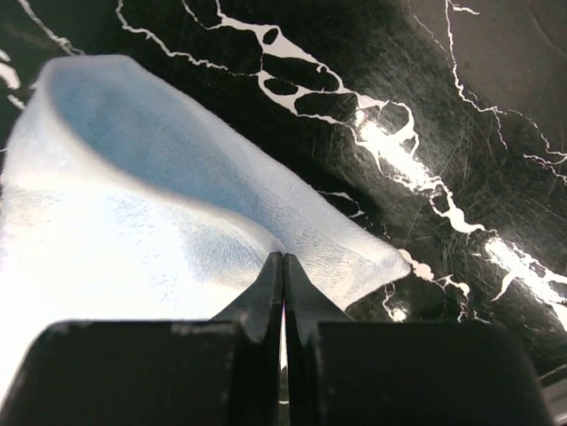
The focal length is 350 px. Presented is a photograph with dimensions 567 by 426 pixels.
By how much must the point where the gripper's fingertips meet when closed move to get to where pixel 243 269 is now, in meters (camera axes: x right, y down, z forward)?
(-0.020, 0.007, 0.024)

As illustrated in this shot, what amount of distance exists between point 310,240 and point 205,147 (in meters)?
0.066

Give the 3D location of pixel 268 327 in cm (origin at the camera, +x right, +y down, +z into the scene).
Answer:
(-0.4, 2.4, 7.4)

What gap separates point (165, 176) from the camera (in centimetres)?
16.3

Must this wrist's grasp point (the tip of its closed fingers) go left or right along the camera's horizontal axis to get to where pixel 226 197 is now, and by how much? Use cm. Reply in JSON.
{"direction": "left", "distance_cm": 2.7}

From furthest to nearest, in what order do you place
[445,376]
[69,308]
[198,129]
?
[69,308] → [198,129] → [445,376]

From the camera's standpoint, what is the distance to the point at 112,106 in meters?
0.152

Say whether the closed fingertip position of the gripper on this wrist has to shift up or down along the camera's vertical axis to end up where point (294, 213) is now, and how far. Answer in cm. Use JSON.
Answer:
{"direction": "up", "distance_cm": 2.1}

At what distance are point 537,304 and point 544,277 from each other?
19 millimetres

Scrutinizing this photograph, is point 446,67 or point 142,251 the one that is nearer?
point 446,67

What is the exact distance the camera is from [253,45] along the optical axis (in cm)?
14.2

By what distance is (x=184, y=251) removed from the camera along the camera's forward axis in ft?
0.581

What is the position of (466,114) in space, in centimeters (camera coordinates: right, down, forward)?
(7.7, -4.4, 14.8)

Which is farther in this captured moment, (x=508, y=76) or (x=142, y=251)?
(x=142, y=251)

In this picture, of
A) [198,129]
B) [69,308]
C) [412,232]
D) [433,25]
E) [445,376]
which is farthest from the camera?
[69,308]

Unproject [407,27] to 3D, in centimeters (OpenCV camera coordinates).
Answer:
(4.7, -7.4, 13.4)

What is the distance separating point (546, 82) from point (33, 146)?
0.731 ft

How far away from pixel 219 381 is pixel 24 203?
7.60 inches

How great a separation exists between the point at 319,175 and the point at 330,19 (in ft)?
0.215

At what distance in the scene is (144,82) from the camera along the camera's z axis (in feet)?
0.487

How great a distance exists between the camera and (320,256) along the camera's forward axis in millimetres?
172

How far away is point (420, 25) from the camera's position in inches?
5.26

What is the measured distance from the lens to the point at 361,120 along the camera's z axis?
152 mm

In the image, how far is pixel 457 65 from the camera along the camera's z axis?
13.9 centimetres

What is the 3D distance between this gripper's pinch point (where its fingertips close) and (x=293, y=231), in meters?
0.023

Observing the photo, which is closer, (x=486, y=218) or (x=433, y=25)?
(x=433, y=25)

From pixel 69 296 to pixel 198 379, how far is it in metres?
0.214
